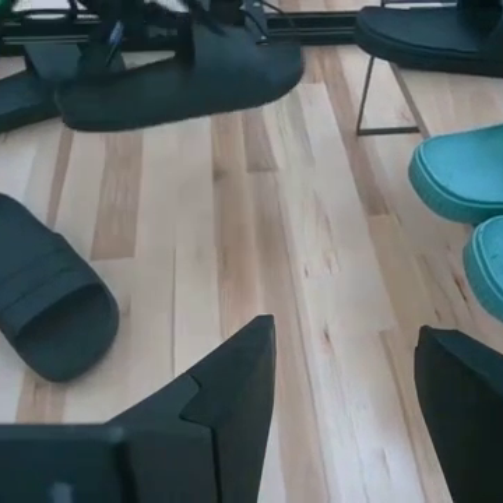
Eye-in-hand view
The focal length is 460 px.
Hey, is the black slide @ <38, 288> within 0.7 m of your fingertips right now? yes
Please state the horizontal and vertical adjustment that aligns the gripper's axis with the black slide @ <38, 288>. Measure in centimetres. The alignment correction needed for the black slide @ <38, 288> in the tool frame is 24.3 cm to the left and 11.3 cm down.
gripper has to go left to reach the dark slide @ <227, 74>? yes
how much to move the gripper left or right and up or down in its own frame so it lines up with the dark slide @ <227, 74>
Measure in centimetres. To center the dark slide @ <227, 74> on the tool axis, the gripper moves 6.7 cm to the left and 6.1 cm up.
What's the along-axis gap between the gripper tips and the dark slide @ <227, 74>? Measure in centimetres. Along the gripper's pointing direction, the dark slide @ <227, 74> lies ahead of the fingertips by 26.4 cm.
